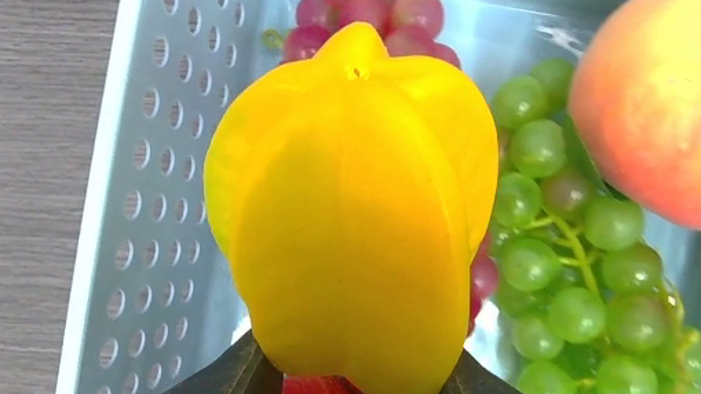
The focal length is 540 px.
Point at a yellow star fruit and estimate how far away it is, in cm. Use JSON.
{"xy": [351, 164], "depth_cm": 8.2}
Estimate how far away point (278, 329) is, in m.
0.103
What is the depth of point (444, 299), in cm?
9.1
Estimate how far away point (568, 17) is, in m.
0.204
